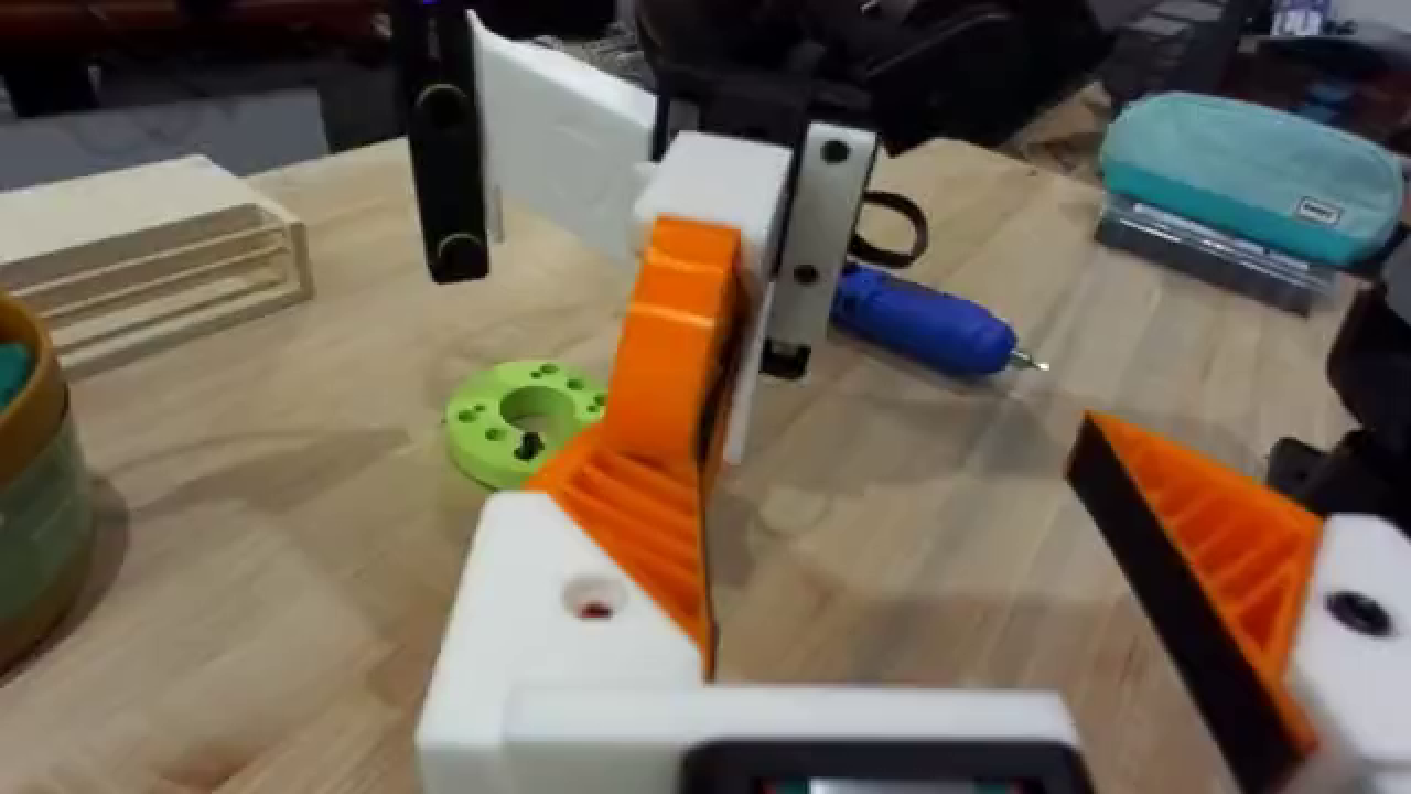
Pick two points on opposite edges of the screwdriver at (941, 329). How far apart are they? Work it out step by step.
Actual size ≈ 4.8 cm
Endpoints: (926, 365), (956, 297)
Size in the image = √((956 - 926)² + (365 - 297)²) = 74 px
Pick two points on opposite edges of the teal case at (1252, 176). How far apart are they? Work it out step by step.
Actual size ≈ 12.1 cm
Endpoints: (1234, 232), (1274, 111)
Size in the image = √((1274 - 1234)² + (232 - 111)²) = 127 px
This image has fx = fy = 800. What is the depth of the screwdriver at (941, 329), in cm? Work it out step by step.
Distance = focal length · actual size / size in the image = 800 · 4.8 / 74 = 51.9 cm
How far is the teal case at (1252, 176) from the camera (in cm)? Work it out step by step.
Distance = focal length · actual size / size in the image = 800 · 12.1 / 127 = 76.2 cm
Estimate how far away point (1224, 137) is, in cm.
73.1
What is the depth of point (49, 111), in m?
1.218
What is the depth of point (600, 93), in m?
0.265
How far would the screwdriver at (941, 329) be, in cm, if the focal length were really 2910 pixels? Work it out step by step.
Distance = focal length · actual size / size in the image = 2910 · 4.8 / 74 = 188.8 cm
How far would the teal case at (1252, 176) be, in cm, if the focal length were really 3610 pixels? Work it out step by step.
Distance = focal length · actual size / size in the image = 3610 · 12.1 / 127 = 343.9 cm
